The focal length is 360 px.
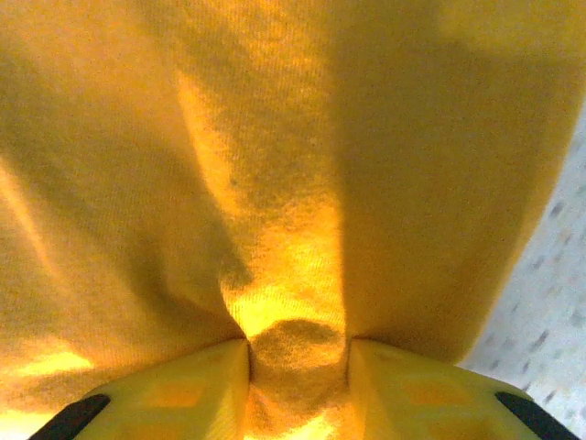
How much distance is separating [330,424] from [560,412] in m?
0.059

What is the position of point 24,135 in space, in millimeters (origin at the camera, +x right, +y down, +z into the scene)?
(-60, -20, 79)

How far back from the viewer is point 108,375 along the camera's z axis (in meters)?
0.095

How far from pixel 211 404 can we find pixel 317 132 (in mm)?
57

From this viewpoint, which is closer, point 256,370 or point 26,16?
point 26,16

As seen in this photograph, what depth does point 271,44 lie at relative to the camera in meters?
0.073

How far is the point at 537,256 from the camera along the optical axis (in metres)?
0.083

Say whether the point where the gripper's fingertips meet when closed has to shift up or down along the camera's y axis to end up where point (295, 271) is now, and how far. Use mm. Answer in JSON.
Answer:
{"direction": "up", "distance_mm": 23}

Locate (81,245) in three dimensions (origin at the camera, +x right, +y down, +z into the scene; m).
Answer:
(-0.052, 0.005, 0.086)

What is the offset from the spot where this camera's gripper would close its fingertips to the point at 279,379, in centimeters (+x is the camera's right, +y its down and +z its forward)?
(-0.5, 0.6, 0.1)

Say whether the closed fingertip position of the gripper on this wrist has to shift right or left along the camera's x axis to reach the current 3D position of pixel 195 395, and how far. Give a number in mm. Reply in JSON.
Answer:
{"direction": "left", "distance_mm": 19}

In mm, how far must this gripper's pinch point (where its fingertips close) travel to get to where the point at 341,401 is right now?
18

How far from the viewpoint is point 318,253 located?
86 millimetres

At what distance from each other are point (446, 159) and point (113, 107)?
0.076 metres

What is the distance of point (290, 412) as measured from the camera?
0.096 m

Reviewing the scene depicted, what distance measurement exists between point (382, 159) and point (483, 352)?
2.21 inches

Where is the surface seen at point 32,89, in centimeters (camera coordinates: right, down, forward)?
(-5.7, -2.9, 7.7)

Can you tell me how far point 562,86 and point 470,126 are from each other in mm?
20

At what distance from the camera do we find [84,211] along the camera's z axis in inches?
3.32

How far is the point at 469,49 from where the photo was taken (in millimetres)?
74

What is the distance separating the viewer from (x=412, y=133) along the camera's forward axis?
80 millimetres

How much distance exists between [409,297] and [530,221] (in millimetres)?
33

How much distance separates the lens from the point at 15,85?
0.076 meters
